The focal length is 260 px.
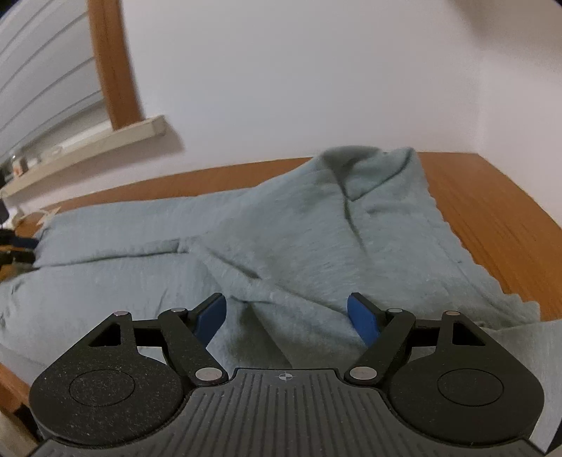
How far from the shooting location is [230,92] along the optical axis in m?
0.40

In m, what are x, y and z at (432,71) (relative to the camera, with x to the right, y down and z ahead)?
(0.270, -0.316, 0.381)

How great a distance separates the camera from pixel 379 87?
1.337 feet

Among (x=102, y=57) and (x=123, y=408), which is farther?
(x=102, y=57)

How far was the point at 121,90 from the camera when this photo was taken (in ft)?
1.14

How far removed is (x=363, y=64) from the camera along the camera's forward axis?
0.38 metres

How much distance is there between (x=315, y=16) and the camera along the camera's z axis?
0.32 meters

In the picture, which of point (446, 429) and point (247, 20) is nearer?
point (446, 429)

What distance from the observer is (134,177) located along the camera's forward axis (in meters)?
0.49

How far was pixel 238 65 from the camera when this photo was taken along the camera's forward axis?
0.37 metres

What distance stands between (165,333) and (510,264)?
359mm

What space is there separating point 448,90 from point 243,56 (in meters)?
0.39

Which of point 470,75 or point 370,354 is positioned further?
point 470,75

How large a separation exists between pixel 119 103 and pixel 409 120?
21.67 inches

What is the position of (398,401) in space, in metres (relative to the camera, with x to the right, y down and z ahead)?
(0.023, 0.036, 0.046)

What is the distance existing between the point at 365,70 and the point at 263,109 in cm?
19.5

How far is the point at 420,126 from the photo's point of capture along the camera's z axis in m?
0.46

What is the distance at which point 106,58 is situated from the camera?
0.31 meters

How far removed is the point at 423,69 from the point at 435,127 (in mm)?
126

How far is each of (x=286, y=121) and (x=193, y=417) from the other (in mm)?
466

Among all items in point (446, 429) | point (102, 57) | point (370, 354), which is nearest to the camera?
point (446, 429)

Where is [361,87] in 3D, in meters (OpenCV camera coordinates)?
(0.126, -0.268, 0.408)

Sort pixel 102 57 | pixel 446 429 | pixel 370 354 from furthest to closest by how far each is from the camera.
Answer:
pixel 102 57 > pixel 370 354 > pixel 446 429
